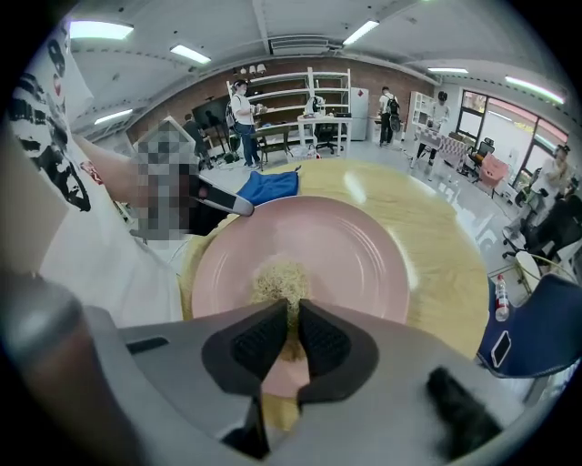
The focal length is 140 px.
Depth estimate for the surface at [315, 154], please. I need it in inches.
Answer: I'd estimate 59.5 inches.
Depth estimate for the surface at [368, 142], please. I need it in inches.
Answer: I'd estimate 132.8 inches.
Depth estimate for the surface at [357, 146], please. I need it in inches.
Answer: I'd estimate 119.7 inches.
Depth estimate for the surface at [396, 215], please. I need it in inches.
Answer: I'd estimate 8.7 inches.
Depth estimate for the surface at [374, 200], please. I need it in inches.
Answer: I'd estimate 10.0 inches.
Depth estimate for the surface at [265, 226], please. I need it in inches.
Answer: I'd estimate 8.7 inches.
